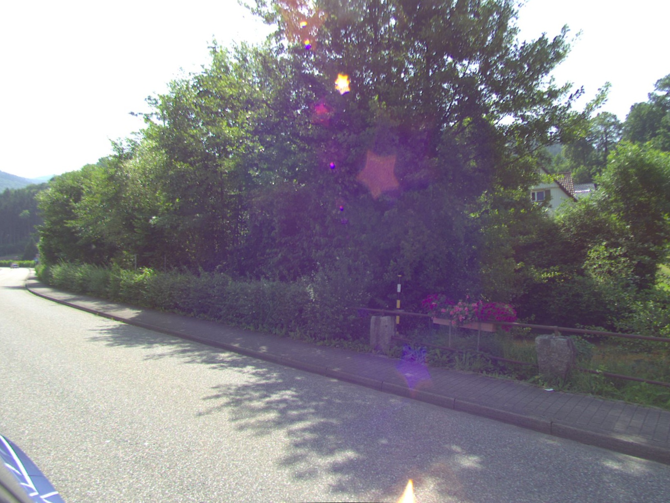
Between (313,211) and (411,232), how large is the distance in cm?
262

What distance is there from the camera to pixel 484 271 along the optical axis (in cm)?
863

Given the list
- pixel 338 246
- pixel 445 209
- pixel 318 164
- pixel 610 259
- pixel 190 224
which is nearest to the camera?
pixel 445 209

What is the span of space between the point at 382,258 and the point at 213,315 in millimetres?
4469

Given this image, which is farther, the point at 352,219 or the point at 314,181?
the point at 314,181

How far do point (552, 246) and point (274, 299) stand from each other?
50.6ft

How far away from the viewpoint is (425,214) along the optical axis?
29.7ft

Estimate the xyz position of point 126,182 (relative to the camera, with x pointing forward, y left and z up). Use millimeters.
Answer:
(21075, 10369, 3318)

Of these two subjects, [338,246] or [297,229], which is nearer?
[338,246]

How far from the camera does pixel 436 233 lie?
918cm

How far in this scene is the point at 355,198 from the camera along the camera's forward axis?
9184mm

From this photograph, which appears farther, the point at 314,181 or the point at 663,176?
the point at 663,176

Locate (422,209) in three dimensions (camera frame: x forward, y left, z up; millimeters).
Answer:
(9056, -1914, 886)

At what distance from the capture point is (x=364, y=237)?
943 centimetres

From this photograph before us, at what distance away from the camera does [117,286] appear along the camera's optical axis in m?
16.0

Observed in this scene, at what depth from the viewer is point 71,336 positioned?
29.2ft

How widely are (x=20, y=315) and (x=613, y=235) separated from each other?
22088 millimetres

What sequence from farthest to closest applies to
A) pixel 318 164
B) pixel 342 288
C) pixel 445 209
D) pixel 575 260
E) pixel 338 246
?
pixel 575 260
pixel 338 246
pixel 318 164
pixel 445 209
pixel 342 288

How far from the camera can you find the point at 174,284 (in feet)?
39.9

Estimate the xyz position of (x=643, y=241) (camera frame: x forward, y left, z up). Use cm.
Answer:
(1695, -1279, 41)

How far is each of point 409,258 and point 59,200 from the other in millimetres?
34628

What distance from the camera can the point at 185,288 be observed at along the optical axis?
37.2ft

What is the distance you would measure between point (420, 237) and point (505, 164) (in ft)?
12.6
